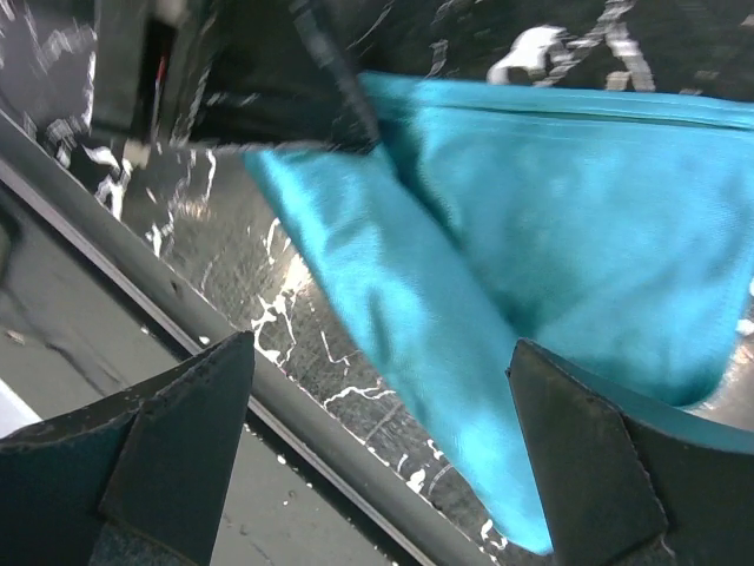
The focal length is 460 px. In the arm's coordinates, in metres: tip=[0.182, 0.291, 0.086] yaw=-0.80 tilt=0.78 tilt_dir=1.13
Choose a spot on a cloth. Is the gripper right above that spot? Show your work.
Cloth: pixel (574, 221)
Spot straight below the gripper: (404, 326)
Offset right in the picture ~ 0.062 m
Offset up in the picture ~ 0.039 m
Picture right, in the arm's axes = (cos(yaw), sin(yaw)) = (cos(-0.80), sin(-0.80)) = (0.697, -0.717)
Picture up, in the arm's axes = (-sin(yaw), cos(yaw)) = (0.717, 0.697)
Move = offset right * picture right + offset up * picture up = 0.062 * (0.697, -0.717) + 0.039 * (0.717, 0.697) = (0.071, -0.017) m
Target = tip + move = (0.182, 0.291) + (0.071, -0.017) = (0.253, 0.274) m
Length of the move = sqrt(0.071**2 + (-0.017)**2) = 0.073 m
Lined up (within 0.02 m)? 0.073 >= 0.02, so no
